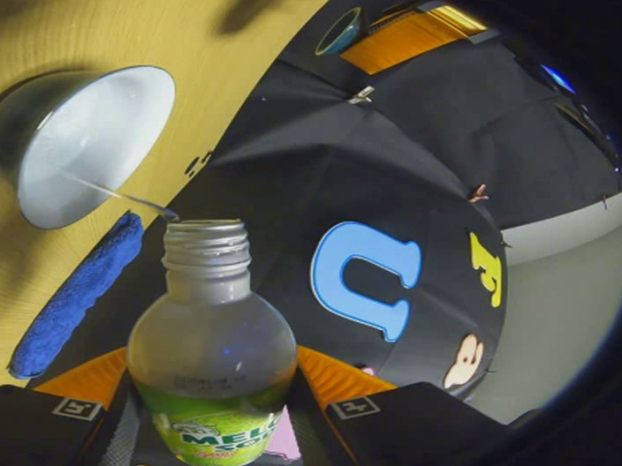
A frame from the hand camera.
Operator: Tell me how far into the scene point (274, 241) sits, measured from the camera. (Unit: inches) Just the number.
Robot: 23.7
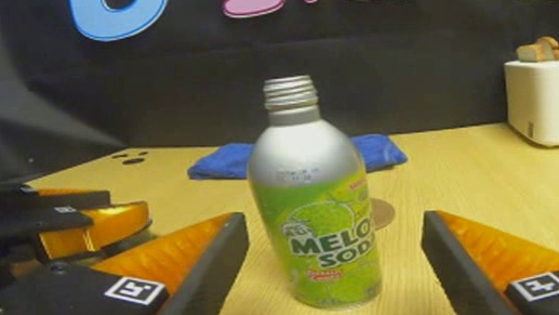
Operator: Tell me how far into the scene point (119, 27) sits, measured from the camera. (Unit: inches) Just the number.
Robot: 24.8
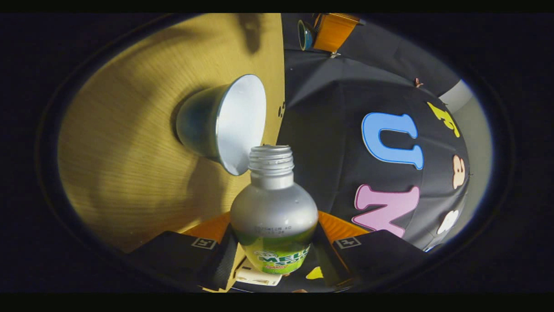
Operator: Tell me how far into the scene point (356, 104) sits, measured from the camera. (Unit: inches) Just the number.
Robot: 19.6
